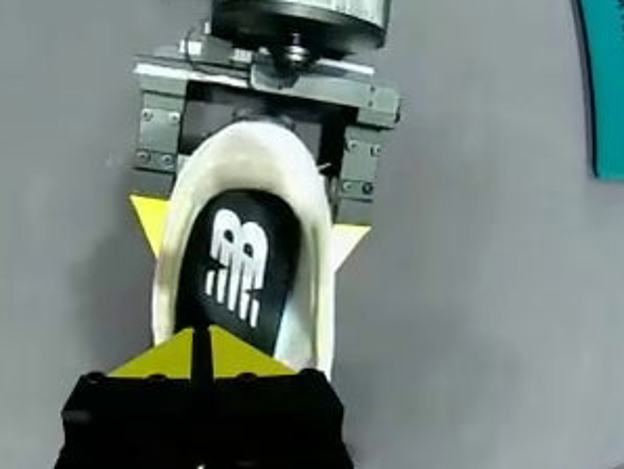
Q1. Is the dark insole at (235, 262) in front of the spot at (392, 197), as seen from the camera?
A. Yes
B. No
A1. A

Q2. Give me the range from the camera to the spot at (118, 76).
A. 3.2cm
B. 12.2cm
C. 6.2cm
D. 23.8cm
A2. D

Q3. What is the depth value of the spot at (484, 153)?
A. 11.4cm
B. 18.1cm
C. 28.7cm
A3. C

